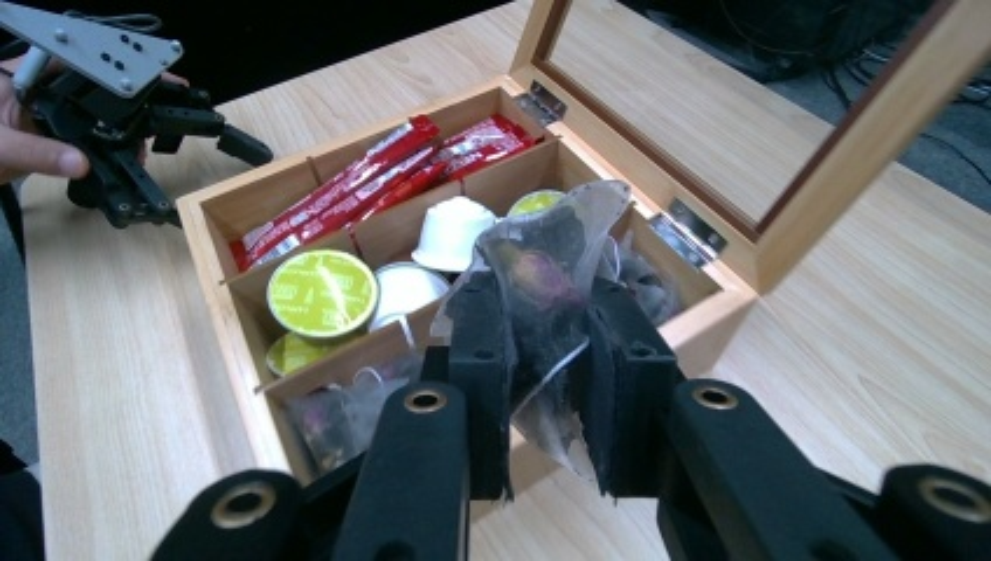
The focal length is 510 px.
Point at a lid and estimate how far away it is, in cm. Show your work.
Location: (321, 284)
Endpoints: (267, 294), (377, 294)
Apparent span = 377 - 267 = 110 px
Actual span: about 5.3 cm
Depth = focal length * actual span / apparent span = 510 * 5.3 / 110 = 24.6 cm
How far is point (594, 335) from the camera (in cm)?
8.7
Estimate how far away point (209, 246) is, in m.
0.270
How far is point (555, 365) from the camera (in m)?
0.090
